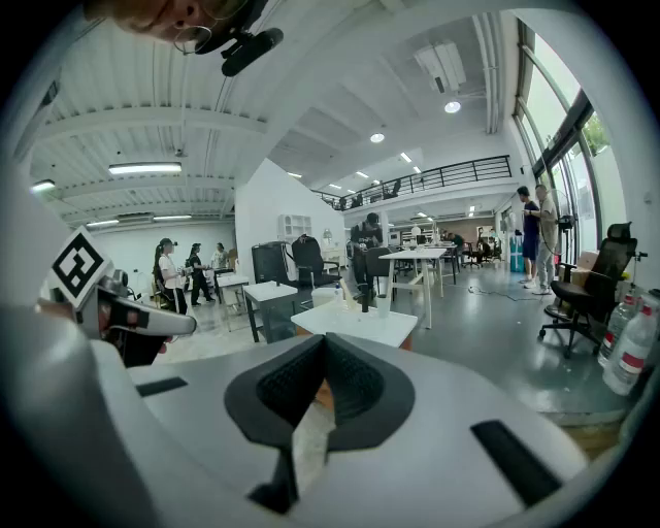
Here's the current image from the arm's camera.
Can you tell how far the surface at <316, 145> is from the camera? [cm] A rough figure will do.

The surface at <316, 145> sits about 605 cm away.

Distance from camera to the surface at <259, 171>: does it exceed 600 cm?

no

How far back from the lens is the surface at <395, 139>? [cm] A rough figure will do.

Depth: 499 cm.

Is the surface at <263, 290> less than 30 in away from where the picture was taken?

no

